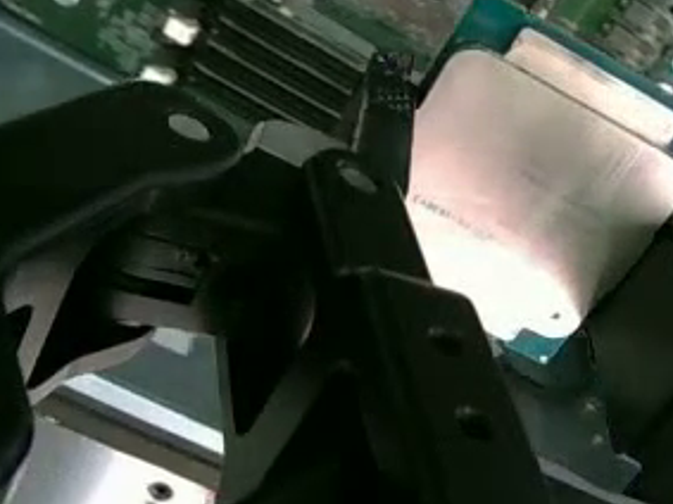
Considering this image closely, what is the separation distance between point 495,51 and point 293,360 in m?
0.063

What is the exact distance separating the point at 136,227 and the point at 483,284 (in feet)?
0.214

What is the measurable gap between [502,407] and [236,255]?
0.126ft

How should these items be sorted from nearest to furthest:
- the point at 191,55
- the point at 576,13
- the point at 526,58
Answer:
the point at 526,58
the point at 576,13
the point at 191,55

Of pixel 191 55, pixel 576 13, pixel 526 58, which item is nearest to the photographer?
pixel 526 58

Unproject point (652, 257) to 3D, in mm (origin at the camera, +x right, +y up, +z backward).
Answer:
(49, -1, -141)

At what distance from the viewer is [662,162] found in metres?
0.136

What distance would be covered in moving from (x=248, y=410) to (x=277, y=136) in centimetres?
3.6

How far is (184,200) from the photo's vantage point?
4.07 inches

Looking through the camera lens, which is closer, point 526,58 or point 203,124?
point 203,124

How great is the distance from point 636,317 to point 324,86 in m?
0.217

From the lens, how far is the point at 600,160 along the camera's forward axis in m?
0.138

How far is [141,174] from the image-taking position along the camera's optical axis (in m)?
0.098

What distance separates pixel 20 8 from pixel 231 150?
261 mm

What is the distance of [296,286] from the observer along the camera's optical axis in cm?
10.5

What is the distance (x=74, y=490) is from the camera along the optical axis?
0.490 m

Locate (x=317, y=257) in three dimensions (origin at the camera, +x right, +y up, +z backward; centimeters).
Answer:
(-0.2, -0.1, -9.8)

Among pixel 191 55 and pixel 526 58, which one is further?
pixel 191 55

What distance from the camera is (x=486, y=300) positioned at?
0.151 m

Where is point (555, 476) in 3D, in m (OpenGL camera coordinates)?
(0.020, -0.021, -0.085)

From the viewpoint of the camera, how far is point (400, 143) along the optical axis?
12.5 centimetres

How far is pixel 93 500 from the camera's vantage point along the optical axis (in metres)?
0.491
